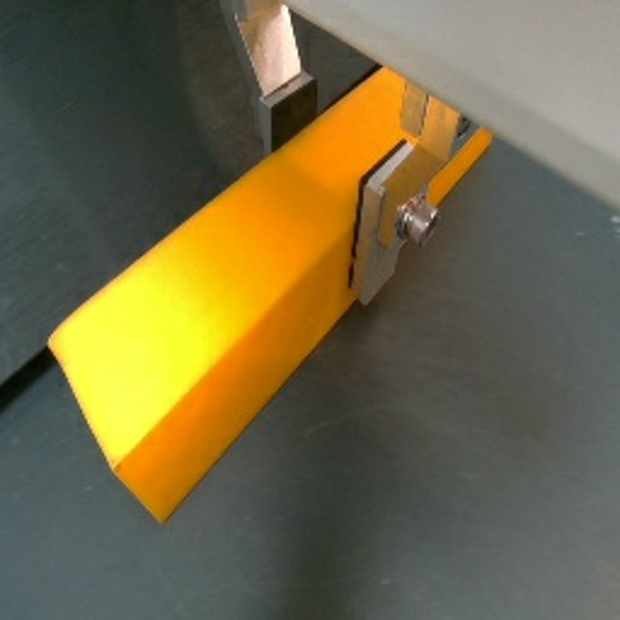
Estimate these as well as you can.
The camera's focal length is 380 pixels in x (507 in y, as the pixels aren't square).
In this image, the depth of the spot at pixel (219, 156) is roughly 17 cm.
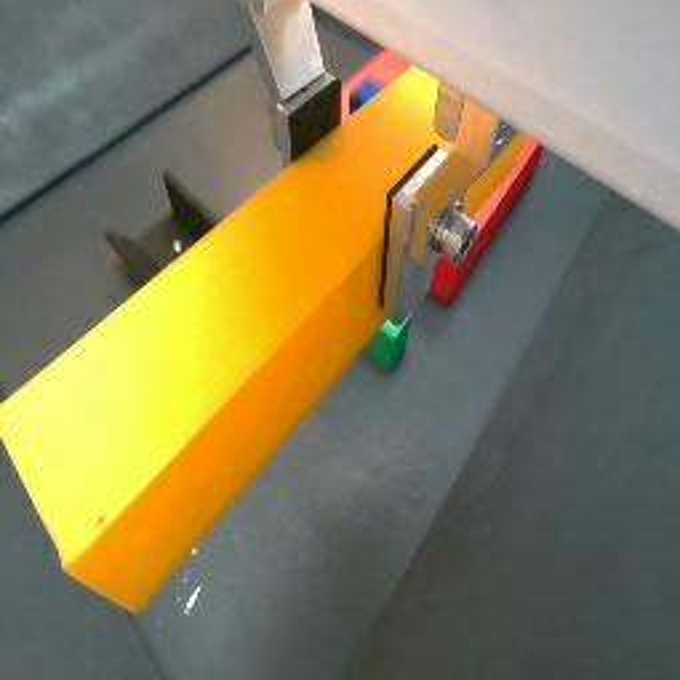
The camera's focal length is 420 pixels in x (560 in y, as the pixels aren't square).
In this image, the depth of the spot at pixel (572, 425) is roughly 32 cm.
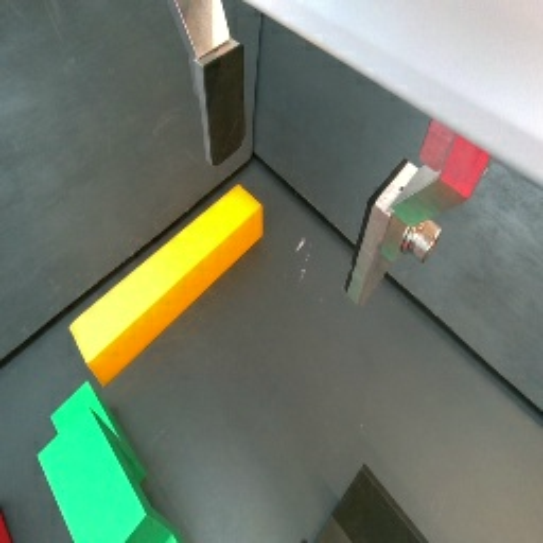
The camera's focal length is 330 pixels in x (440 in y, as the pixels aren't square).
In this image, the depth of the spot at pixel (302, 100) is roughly 38 cm.
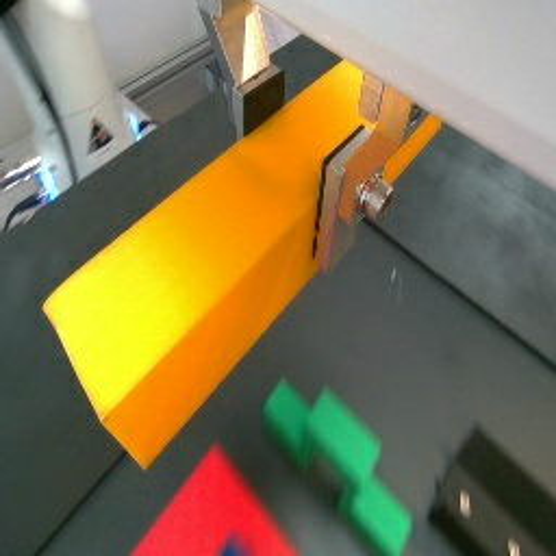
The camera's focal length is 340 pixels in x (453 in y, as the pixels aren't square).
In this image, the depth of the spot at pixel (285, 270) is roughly 14 cm.
